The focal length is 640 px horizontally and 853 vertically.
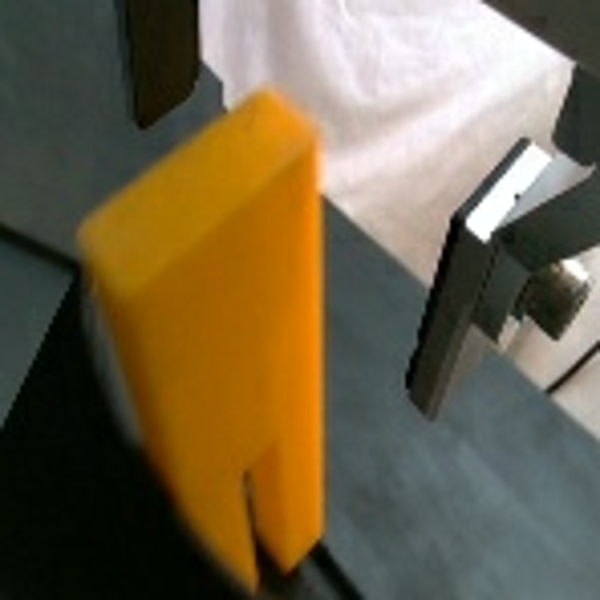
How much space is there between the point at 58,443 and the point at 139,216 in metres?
0.08

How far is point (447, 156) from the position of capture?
0.63 m

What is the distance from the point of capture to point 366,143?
0.68 metres

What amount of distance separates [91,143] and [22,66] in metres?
0.07

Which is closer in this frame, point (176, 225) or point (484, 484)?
point (176, 225)

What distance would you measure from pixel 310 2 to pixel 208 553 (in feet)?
2.23

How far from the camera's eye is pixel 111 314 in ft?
0.41

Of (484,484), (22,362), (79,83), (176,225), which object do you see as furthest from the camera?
(79,83)

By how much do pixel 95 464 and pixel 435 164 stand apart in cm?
51.4

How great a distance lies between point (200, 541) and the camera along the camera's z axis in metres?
0.16

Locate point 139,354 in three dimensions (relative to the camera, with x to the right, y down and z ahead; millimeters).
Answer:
(-34, 9, 131)

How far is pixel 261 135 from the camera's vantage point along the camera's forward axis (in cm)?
14.1

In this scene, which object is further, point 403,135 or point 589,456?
point 403,135

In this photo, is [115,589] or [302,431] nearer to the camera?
[115,589]

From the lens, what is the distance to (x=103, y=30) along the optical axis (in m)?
0.50

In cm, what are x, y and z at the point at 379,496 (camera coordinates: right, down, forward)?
(4.9, 9.3, 40.3)

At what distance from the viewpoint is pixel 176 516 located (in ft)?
0.53

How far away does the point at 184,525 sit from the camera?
0.16m

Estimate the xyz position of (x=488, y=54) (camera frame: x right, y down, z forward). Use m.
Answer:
(0.184, -0.181, 0.653)

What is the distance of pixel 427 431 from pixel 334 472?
2.81 inches

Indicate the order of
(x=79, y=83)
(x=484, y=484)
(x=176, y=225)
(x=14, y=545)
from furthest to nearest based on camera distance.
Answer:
(x=79, y=83) > (x=484, y=484) > (x=14, y=545) > (x=176, y=225)

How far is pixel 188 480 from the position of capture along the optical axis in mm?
166

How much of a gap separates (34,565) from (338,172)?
1.783ft
